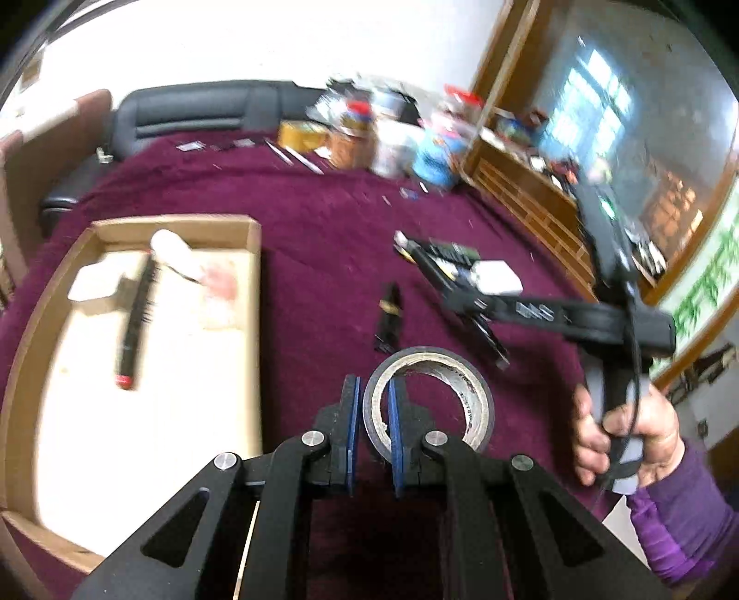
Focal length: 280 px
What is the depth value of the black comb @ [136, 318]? about 6.5 inches
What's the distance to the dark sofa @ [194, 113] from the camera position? about 36.1 inches
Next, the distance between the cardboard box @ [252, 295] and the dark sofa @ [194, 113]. about 56.0 inches
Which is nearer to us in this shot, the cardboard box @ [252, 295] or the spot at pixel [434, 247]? the cardboard box @ [252, 295]
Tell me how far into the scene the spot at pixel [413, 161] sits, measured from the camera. about 20.2 inches
